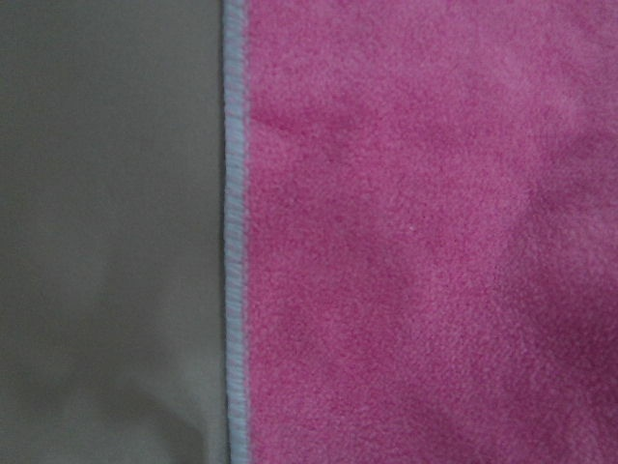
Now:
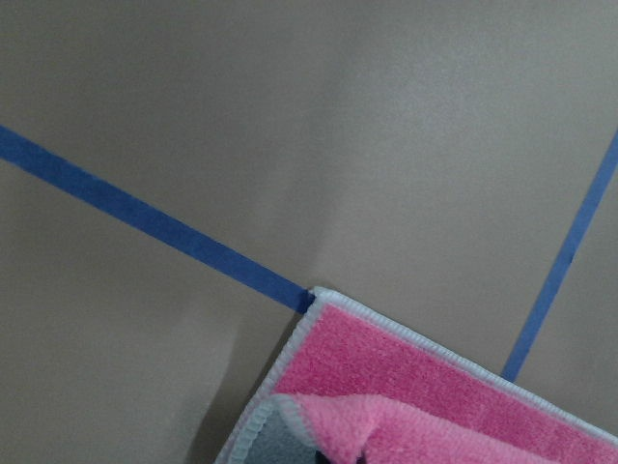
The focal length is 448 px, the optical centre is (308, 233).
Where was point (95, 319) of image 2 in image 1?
out of view
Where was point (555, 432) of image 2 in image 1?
out of view
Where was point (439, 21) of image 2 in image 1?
out of view
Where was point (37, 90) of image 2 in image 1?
out of view
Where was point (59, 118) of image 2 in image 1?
out of view
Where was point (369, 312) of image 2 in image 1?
out of view
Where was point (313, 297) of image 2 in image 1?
out of view
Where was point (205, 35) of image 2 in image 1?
out of view
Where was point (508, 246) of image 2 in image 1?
out of view
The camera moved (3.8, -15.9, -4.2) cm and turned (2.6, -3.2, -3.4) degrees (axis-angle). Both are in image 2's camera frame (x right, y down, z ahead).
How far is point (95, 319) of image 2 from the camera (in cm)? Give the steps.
Same point in image 1: out of view, so can't triangulate
Depth by eye ≈ 16.9 cm
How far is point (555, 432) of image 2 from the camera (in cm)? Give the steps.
Same point in image 1: out of view, so can't triangulate
Depth by eye ≈ 23.5 cm
